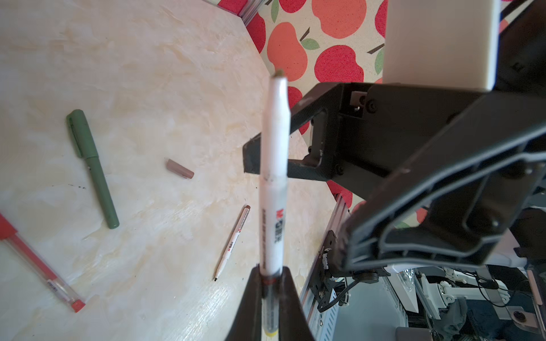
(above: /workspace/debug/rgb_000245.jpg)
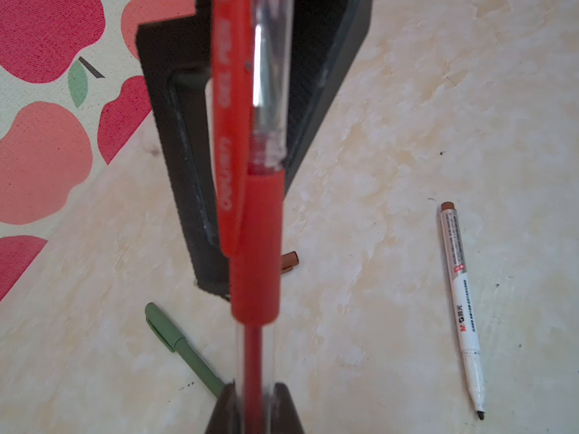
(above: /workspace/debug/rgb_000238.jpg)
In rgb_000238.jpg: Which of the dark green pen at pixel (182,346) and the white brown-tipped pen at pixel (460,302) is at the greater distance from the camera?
dark green pen
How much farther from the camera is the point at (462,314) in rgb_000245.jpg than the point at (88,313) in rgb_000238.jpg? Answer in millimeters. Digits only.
1331
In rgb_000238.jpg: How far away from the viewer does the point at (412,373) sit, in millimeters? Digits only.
221
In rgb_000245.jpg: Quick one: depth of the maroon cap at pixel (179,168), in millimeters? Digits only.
294
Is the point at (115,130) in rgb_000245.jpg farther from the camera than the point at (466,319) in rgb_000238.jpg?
Yes.
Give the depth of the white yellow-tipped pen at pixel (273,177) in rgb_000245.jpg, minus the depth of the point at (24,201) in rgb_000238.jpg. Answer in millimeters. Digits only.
-405
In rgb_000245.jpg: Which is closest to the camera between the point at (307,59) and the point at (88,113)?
point at (88,113)
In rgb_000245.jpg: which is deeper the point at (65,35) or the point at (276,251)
point at (65,35)
